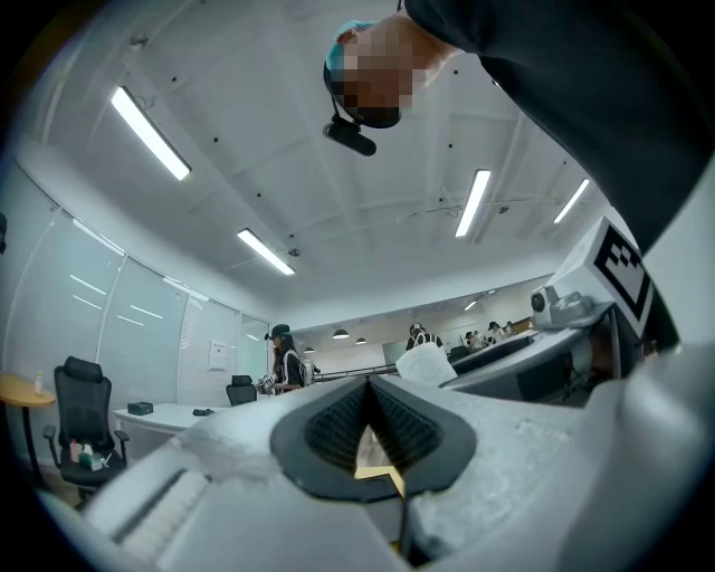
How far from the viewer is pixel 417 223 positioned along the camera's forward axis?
323.0cm

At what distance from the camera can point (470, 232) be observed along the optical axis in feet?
10.58

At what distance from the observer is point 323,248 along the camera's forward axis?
348.8 centimetres

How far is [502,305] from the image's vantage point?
16.534 ft

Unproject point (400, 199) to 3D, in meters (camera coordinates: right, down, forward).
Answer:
(0.676, -1.546, 2.670)

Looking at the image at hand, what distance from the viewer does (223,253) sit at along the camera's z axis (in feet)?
8.36

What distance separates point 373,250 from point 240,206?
2.76 metres

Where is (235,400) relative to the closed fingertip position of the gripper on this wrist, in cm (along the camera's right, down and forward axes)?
(-171.0, 145.9, 160.1)

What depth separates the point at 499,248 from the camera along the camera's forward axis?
3.29 meters

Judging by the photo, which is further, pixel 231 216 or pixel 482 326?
pixel 482 326

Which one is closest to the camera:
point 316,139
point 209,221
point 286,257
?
point 316,139

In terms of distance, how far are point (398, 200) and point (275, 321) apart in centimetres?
362.3

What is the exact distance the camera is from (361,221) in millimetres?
2982

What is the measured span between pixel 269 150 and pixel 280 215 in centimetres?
110.3

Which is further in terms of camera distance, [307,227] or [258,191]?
[307,227]

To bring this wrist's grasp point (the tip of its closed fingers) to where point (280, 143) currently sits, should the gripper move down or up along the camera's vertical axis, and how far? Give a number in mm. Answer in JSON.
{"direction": "up", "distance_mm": 1873}

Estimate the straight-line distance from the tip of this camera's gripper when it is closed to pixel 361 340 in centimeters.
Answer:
535.4

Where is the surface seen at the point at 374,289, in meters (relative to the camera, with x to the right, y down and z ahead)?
(0.283, 0.024, 3.494)

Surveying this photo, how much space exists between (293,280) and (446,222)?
3.72m

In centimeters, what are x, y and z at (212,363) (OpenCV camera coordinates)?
(-215.4, 108.9, 185.9)

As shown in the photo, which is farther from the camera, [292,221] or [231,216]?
[292,221]

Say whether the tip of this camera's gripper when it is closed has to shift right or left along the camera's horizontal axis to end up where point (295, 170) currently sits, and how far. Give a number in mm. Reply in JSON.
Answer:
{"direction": "left", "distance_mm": 923}

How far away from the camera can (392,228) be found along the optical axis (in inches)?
129.57

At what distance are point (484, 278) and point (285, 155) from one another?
164.35 inches

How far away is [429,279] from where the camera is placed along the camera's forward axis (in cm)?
336.4

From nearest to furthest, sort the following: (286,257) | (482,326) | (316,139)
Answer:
1. (316,139)
2. (286,257)
3. (482,326)

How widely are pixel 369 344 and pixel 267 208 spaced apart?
4.72 m
